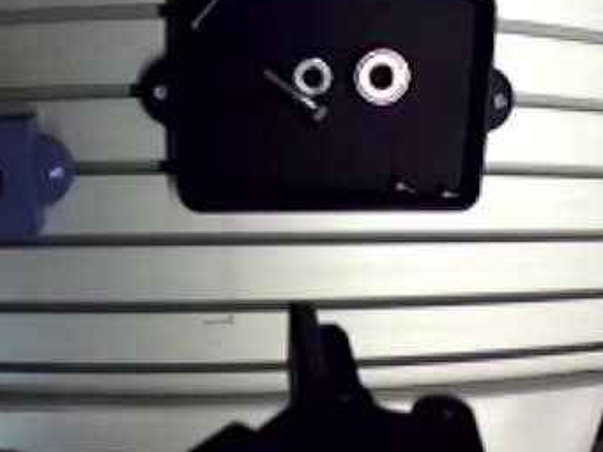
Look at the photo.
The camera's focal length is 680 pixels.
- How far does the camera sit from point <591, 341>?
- 52.9 cm.
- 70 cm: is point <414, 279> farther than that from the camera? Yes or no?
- No.
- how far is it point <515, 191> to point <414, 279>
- 9.7 cm.
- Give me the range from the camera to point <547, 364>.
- 53.0 cm.
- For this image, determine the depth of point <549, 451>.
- 54.8 cm.
